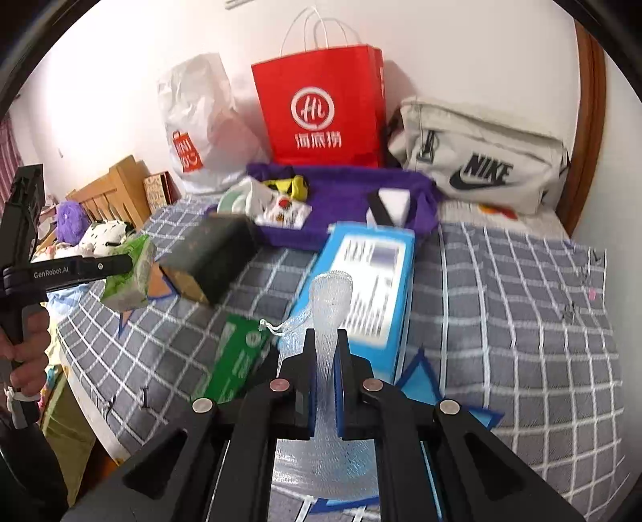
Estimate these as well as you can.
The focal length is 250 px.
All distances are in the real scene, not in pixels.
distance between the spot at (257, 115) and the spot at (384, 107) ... 315 millimeters
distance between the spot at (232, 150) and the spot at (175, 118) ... 154 millimeters
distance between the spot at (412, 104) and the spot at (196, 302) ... 466 millimeters
